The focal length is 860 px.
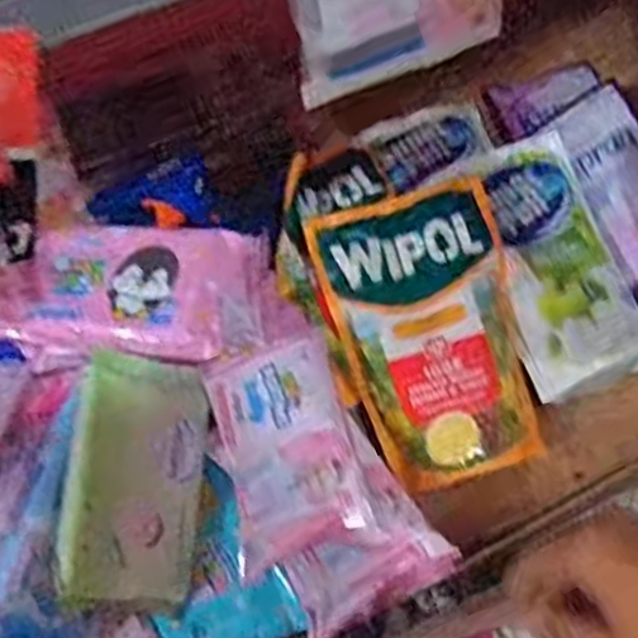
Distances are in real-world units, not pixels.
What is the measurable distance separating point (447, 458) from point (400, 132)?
334 mm

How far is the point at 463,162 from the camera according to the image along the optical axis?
0.771 metres

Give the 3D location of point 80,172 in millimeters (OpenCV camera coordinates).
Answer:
(-206, -125, 783)

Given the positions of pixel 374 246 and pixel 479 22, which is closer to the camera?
pixel 479 22

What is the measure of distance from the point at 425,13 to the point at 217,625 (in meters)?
0.431

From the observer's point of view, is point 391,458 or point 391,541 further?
point 391,458

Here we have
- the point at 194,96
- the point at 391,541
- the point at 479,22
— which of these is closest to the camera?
the point at 479,22

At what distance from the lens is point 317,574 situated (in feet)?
1.866

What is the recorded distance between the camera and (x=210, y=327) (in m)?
0.627

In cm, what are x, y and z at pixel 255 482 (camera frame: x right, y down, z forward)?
(-4.3, 11.1, 57.5)

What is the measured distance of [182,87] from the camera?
77.5cm

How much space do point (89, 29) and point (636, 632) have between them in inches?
25.01

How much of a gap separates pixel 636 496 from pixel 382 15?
0.845 meters

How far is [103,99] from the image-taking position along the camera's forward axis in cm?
77.3

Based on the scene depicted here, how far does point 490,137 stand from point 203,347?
0.355 m

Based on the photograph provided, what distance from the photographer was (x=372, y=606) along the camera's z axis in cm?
58.0

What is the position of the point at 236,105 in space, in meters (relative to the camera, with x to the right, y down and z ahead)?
(-0.071, -0.186, 0.784)

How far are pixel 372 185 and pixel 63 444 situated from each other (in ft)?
1.104

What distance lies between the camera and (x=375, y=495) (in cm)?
57.9

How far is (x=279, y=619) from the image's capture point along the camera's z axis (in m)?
0.614

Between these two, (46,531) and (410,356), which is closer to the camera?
(46,531)

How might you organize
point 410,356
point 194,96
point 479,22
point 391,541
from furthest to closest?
point 194,96
point 410,356
point 391,541
point 479,22

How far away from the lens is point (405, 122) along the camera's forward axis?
0.824 meters
